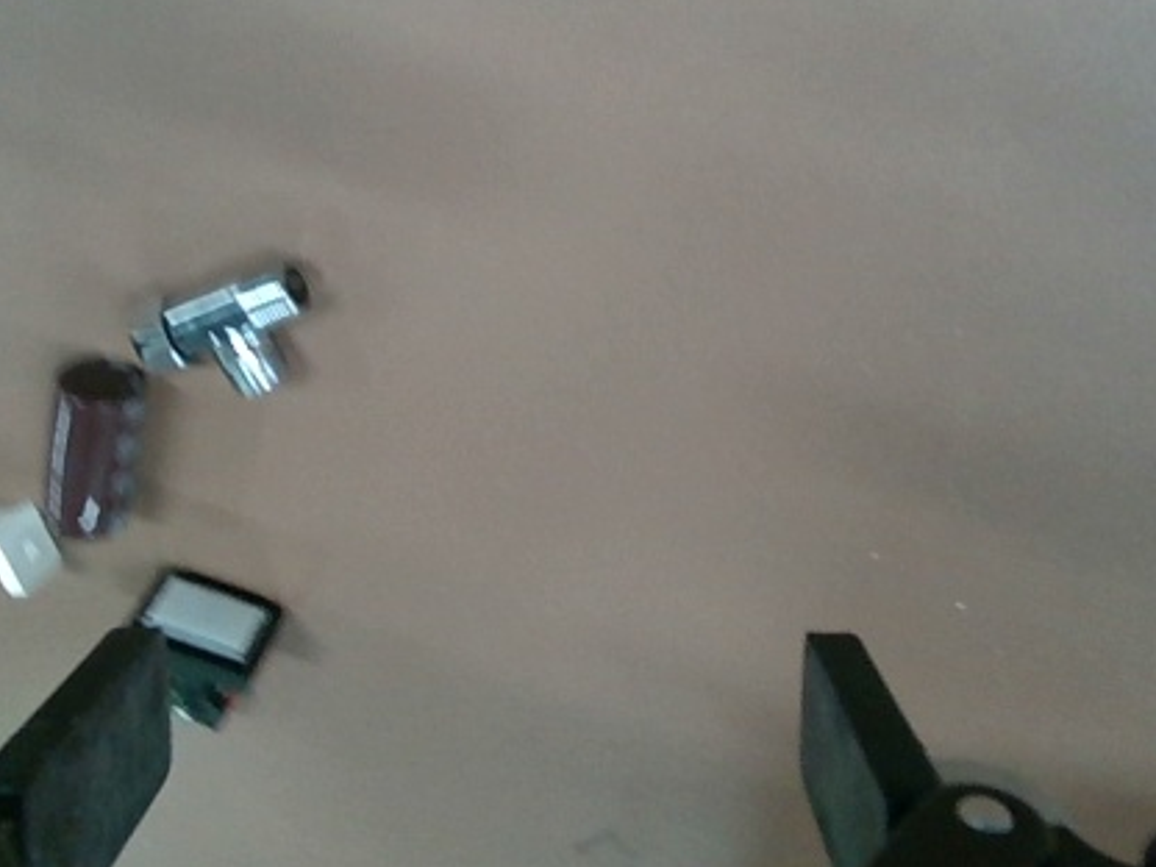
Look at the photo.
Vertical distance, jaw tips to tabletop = 19 cm
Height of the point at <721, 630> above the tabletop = 0 cm
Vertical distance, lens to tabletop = 32 cm
